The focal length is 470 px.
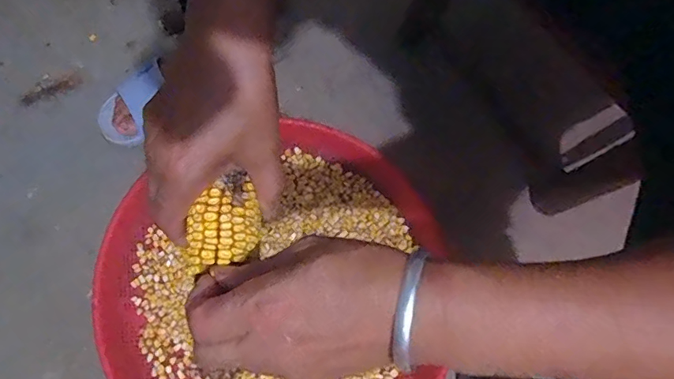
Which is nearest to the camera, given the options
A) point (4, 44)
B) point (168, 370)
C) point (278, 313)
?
point (278, 313)

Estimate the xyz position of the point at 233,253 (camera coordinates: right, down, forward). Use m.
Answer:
(-0.066, 0.040, 0.289)

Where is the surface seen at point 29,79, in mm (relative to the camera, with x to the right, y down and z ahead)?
(-503, -180, 687)

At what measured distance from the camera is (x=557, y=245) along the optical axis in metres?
0.788

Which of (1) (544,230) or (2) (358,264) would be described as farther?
(1) (544,230)

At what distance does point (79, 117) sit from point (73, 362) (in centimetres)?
37.1

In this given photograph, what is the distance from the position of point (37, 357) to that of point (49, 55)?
1.563 feet

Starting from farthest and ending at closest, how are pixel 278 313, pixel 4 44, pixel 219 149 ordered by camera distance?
pixel 4 44 > pixel 219 149 > pixel 278 313

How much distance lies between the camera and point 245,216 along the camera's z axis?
0.296 metres

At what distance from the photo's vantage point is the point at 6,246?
62.0 cm

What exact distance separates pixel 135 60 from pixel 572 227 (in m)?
0.742

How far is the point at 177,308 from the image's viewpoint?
0.634m

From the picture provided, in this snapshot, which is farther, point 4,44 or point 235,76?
point 4,44

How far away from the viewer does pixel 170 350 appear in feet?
2.036

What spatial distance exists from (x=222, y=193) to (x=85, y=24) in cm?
64.0

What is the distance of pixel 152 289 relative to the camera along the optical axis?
2.088ft

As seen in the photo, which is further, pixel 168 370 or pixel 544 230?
pixel 544 230

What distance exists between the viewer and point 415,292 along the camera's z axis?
244 millimetres

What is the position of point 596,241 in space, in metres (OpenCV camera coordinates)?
(0.368, 0.073, 0.776)

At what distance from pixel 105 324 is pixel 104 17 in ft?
1.688

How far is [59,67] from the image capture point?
2.314 ft

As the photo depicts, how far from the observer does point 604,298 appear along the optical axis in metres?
0.227

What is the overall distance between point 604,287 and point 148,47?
741mm
